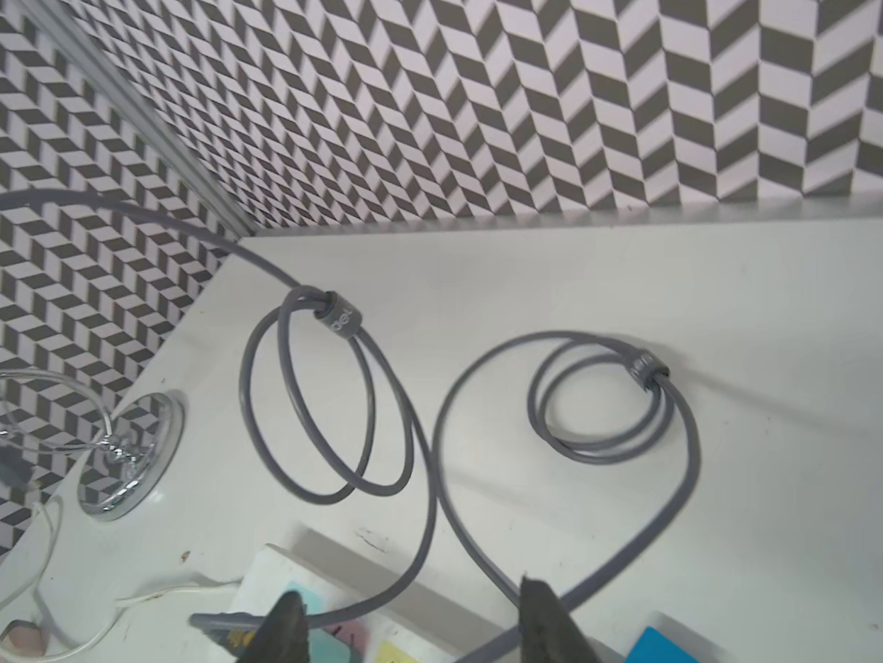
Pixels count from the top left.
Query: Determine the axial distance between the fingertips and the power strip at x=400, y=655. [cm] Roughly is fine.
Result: 10 cm
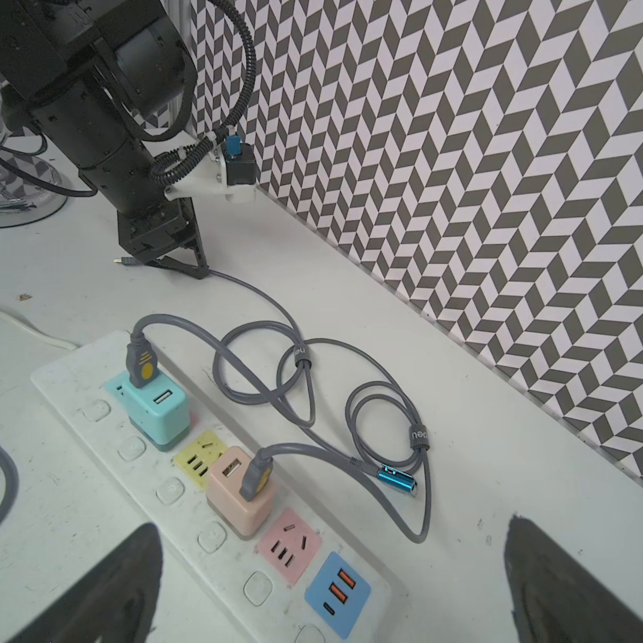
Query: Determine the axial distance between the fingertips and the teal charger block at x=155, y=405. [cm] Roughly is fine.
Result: 13 cm
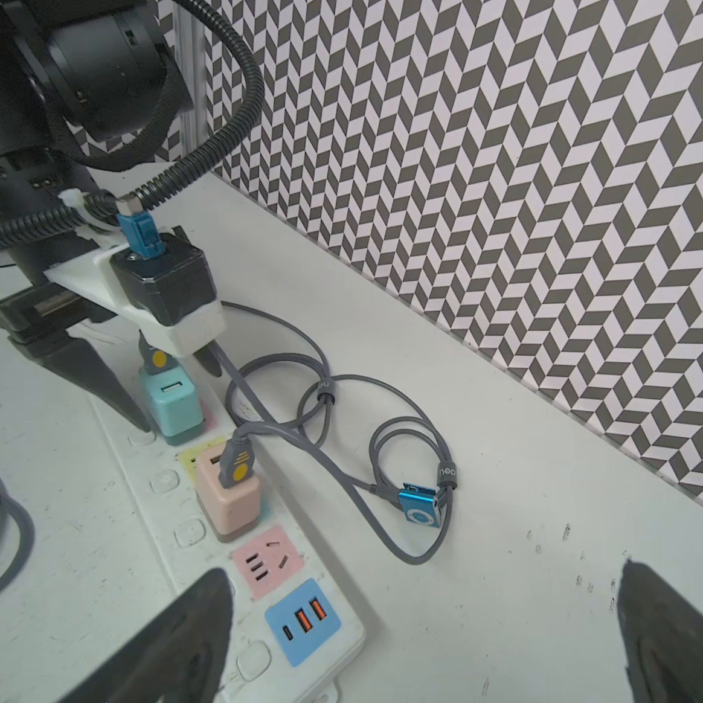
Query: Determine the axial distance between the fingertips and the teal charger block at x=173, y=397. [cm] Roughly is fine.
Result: 18 cm
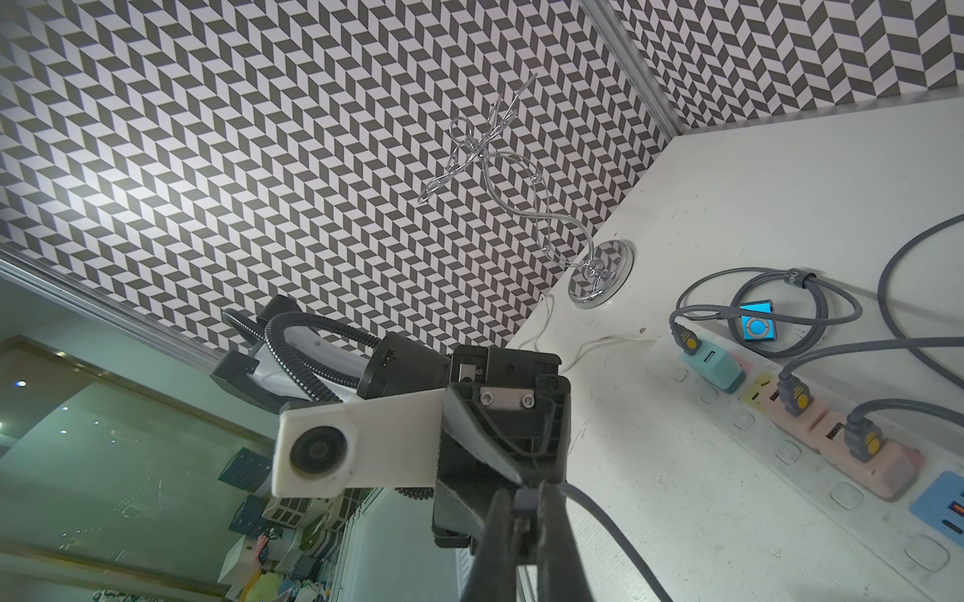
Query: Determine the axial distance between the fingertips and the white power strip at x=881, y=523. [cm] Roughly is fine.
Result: 9 cm
